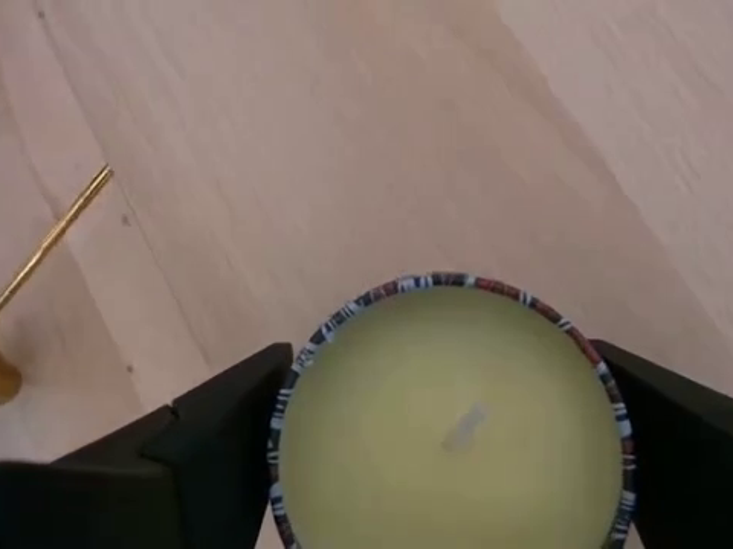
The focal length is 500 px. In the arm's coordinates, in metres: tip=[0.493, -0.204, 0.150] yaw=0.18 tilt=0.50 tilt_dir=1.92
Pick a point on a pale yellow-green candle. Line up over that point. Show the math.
Pale yellow-green candle: at (452, 420)
Going straight down, the gripper lands at: (432, 363)
Error right in the picture: about 0.003 m
Error up in the picture: about -0.011 m
Picture right, in the arm's axes = (cos(yaw), sin(yaw)) = (cos(0.18), sin(0.18)) = (0.984, 0.179)
Picture up, in the arm's axes = (-sin(yaw), cos(yaw)) = (-0.179, 0.984)
Move = error right * picture right + error up * picture up = 0.003 * (0.984, 0.179) + (-0.011) * (-0.179, 0.984) = (0.005, -0.010) m
Goal = tip + move = (0.493, -0.204) + (0.005, -0.010) = (0.498, -0.214) m
Length of the move = sqrt(0.005^2 + (-0.010)^2) = 0.011 m
Already lined up (within 0.02 m)? 0.011 < 0.02, so yes
